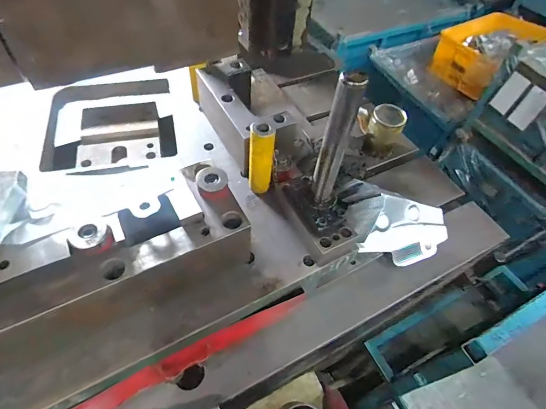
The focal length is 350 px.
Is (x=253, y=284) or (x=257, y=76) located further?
(x=257, y=76)

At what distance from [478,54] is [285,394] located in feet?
6.837

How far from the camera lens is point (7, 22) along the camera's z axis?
0.556ft

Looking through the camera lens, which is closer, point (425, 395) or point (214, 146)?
point (214, 146)

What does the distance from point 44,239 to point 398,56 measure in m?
2.269

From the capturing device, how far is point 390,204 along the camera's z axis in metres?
0.639

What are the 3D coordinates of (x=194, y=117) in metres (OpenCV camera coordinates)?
(-0.169, -0.187, 0.745)

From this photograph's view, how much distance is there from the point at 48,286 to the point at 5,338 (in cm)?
7.9

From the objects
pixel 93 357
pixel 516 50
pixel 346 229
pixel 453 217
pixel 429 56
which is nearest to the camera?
pixel 93 357

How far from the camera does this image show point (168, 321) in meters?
0.503

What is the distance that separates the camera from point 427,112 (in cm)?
184.7

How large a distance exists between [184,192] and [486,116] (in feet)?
5.377

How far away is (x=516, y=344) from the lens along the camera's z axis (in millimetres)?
1210

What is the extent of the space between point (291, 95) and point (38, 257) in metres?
0.802

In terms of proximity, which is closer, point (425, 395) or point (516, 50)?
point (425, 395)

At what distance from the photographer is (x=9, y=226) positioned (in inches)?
15.87

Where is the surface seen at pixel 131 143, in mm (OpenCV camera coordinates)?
(-315, -136, 770)

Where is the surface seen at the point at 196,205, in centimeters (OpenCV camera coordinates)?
(-10.5, 0.2, 47.4)

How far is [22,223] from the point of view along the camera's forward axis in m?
0.411

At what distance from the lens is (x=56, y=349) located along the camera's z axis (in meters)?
0.445

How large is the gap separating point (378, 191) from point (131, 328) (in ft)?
1.554

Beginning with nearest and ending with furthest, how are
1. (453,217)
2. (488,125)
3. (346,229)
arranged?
(346,229)
(453,217)
(488,125)

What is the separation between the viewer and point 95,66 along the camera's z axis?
20.2cm
